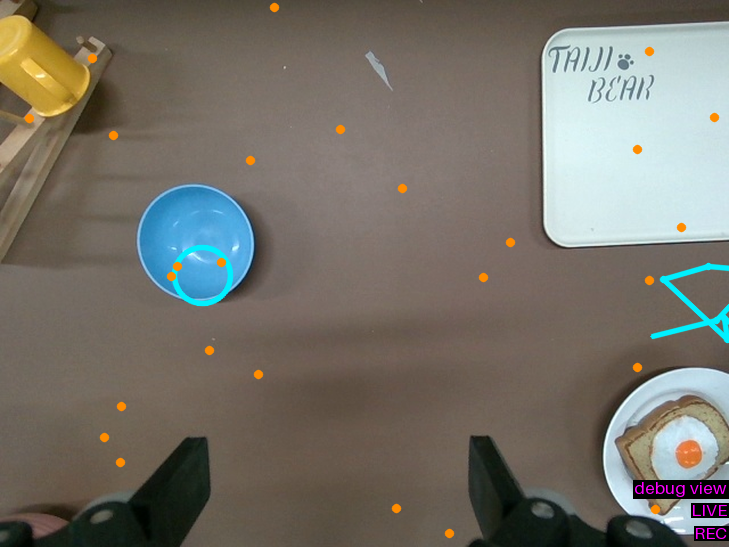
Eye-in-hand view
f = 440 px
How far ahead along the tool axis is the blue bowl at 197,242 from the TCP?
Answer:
38.7 centimeters
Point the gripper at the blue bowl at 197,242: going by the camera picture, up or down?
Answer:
up
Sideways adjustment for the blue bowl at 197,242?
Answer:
left 20.1 centimeters
